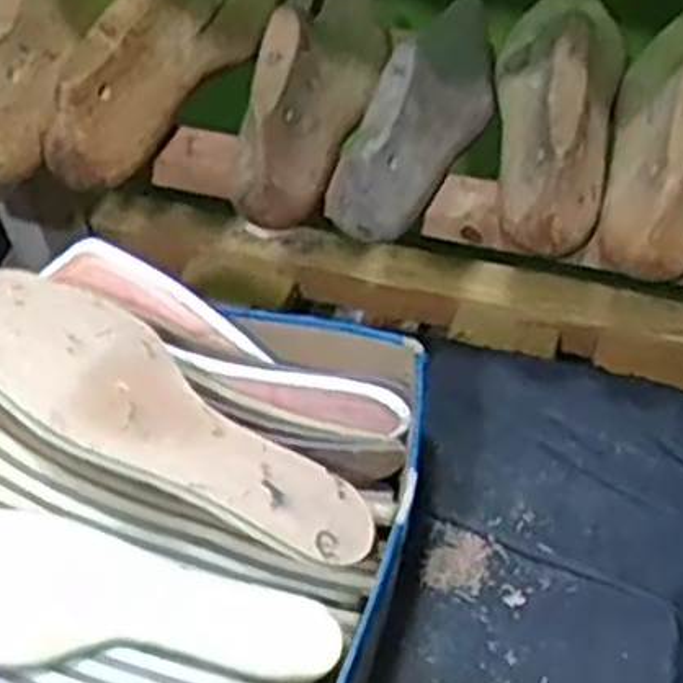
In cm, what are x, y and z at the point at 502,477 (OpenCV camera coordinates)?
(11.9, 10.1, 74.9)

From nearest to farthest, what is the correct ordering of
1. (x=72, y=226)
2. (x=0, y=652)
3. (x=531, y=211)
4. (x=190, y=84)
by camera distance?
1. (x=0, y=652)
2. (x=531, y=211)
3. (x=190, y=84)
4. (x=72, y=226)

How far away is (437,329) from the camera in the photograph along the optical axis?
0.884 meters

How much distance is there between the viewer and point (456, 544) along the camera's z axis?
0.707 meters

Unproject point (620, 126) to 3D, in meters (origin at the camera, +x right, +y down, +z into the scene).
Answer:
(0.177, -0.136, 0.654)

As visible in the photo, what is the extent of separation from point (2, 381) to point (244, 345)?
0.155 meters

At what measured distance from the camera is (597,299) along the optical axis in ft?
2.690

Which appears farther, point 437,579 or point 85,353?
point 437,579

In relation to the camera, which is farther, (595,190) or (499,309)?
(499,309)

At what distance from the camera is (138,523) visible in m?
0.589

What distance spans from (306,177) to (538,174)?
0.136 meters

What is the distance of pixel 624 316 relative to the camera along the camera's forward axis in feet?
2.685

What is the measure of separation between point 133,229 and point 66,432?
461 mm

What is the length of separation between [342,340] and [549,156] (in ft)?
0.527

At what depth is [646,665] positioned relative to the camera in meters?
0.648

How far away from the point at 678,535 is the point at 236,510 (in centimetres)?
35.2

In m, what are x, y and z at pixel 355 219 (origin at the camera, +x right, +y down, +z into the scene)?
(0.008, -0.069, 0.589)

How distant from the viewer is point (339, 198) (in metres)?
0.592

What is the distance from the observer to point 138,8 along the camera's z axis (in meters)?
0.624

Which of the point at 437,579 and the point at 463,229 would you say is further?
the point at 437,579

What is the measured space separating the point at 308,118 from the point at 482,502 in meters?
0.298

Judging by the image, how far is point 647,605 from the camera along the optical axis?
67.5cm

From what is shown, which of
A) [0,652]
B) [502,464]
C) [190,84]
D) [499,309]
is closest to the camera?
[0,652]
